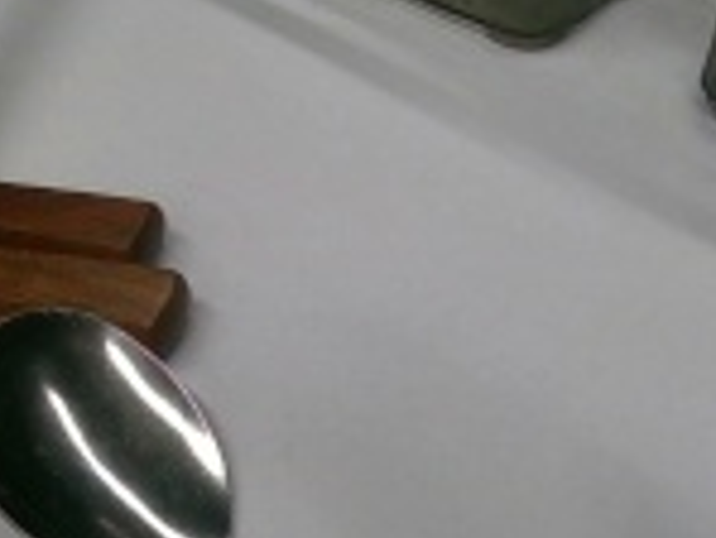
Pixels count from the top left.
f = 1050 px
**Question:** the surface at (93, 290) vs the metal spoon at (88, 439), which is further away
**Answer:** surface at (93, 290)

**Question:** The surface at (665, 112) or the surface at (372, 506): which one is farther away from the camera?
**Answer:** surface at (665, 112)

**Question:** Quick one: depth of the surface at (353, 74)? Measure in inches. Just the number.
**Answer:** 9.4

